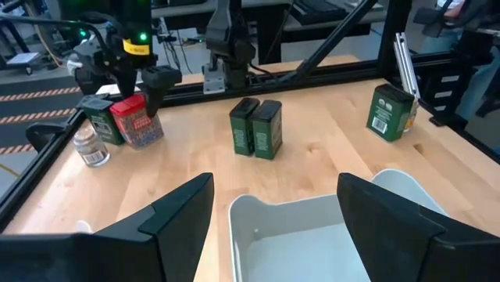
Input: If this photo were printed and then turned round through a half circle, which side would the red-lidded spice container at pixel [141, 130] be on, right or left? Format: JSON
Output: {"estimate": "right"}
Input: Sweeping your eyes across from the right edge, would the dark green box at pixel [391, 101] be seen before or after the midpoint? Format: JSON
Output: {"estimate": "before"}
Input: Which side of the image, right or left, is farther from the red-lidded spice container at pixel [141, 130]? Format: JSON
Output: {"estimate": "right"}
